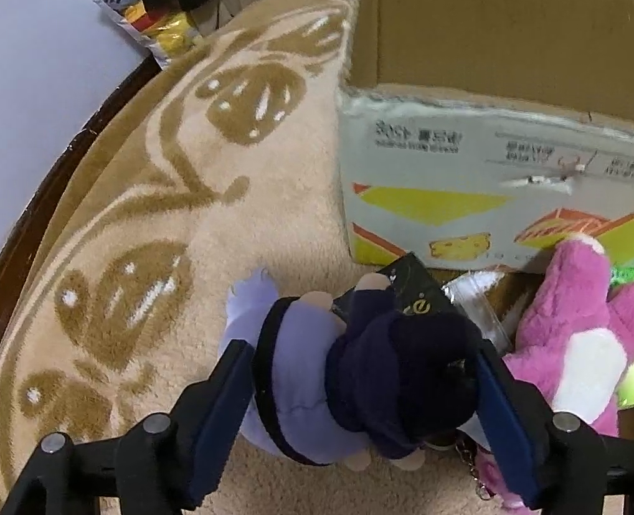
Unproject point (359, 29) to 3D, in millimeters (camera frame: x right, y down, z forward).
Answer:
(15, -89, 130)

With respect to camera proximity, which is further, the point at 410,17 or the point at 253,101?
the point at 253,101

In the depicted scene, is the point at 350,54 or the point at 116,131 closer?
the point at 350,54

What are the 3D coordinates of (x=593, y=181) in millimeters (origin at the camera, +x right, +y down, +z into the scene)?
(93, -26, 104)

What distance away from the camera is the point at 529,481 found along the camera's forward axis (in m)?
0.058

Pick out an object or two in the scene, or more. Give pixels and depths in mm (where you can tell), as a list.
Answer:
- patterned rug [149, 214]: 248 mm
- small metal chain [476, 469]
- open cardboard box [553, 189]: 114 mm
- pink plush [578, 339]: 122 mm

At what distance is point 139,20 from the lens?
0.754 m

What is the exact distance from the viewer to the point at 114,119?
0.380 metres

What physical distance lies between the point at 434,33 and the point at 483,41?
0.032 metres

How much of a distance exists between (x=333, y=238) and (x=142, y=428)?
0.503ft

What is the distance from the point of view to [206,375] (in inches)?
7.30

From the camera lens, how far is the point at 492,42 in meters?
0.196

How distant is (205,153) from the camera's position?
0.871ft

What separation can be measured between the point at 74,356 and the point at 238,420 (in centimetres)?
17.7

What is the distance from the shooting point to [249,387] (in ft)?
0.357

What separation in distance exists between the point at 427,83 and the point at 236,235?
16.5 centimetres

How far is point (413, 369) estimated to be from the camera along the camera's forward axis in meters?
0.100

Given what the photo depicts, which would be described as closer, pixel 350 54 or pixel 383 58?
pixel 350 54
